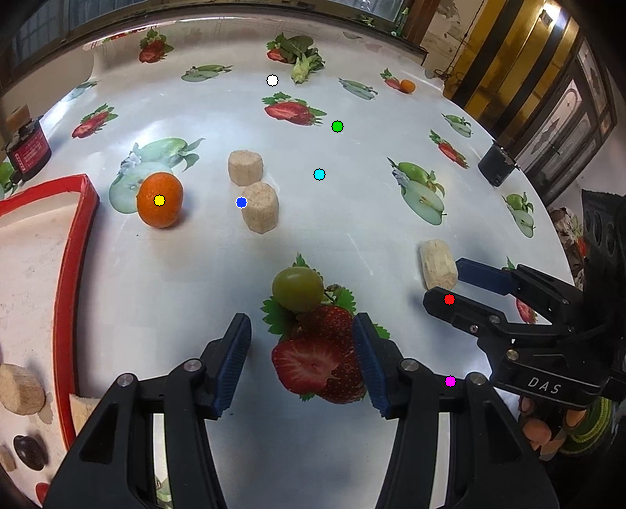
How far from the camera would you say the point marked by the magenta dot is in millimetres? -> 68 mm
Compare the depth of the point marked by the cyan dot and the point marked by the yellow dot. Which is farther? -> The point marked by the cyan dot
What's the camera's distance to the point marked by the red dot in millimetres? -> 120 mm
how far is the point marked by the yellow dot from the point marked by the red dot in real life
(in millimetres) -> 182 mm
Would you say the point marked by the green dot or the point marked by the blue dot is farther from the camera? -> The point marked by the green dot
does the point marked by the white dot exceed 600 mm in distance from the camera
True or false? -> False
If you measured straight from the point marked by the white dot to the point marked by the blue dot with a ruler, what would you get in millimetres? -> 285 mm
